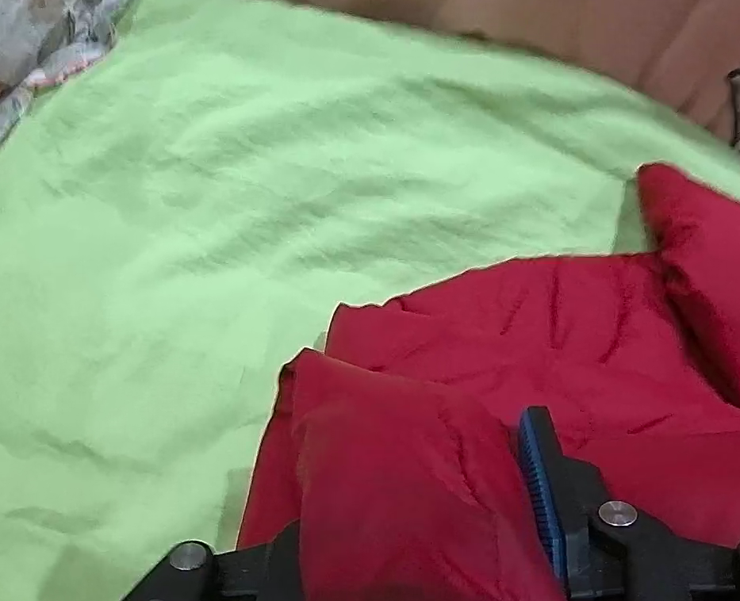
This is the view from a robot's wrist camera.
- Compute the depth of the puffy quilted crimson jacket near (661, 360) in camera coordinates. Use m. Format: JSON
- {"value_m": 0.197}
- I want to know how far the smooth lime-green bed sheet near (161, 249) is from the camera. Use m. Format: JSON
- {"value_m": 0.228}
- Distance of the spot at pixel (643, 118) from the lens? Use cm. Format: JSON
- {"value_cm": 28.4}
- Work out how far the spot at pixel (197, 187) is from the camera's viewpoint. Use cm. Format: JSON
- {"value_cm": 24.3}
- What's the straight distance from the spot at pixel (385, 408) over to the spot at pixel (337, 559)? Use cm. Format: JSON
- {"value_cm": 3.6}
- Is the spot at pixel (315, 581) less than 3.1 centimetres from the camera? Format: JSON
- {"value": false}
